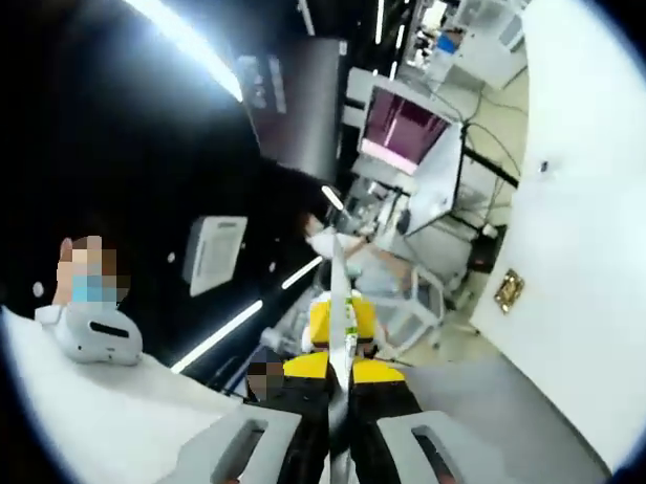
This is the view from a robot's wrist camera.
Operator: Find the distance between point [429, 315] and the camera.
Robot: 116 cm
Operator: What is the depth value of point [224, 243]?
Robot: 257 cm
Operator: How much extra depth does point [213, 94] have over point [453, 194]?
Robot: 123 cm
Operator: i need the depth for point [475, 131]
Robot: 223 cm
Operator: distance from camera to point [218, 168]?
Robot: 222 cm
